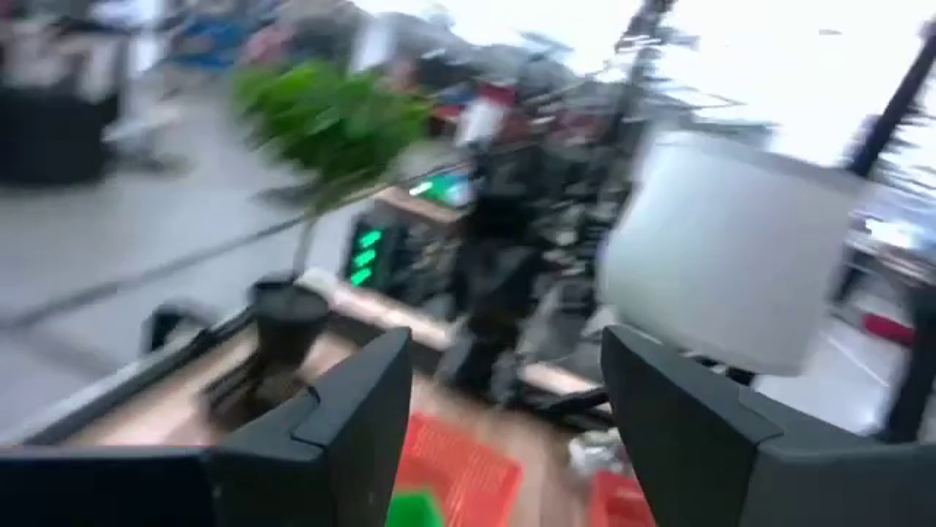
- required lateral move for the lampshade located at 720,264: right
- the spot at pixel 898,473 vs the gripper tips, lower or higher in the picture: lower
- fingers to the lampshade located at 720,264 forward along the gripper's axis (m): 0.34
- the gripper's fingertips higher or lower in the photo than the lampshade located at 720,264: lower
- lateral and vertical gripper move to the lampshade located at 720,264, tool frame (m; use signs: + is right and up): (0.23, -0.10)
